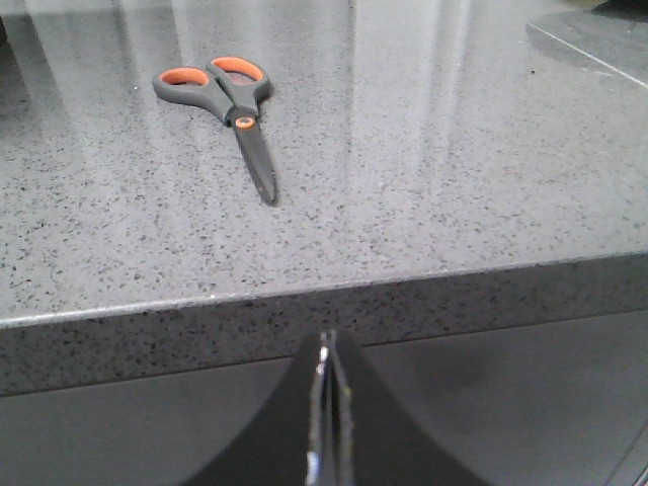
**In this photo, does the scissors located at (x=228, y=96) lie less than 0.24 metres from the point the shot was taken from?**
no

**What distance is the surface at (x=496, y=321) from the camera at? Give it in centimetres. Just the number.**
22.3

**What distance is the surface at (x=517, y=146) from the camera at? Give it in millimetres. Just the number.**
292

